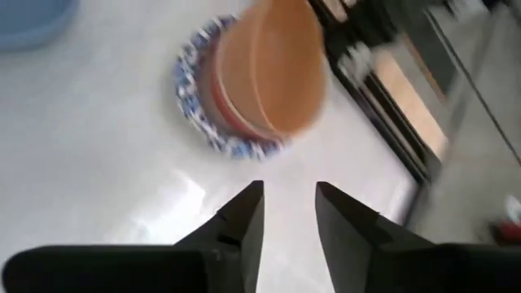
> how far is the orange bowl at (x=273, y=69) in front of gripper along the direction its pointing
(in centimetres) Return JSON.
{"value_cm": 25.0}
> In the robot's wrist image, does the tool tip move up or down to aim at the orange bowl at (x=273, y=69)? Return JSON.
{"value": "up"}
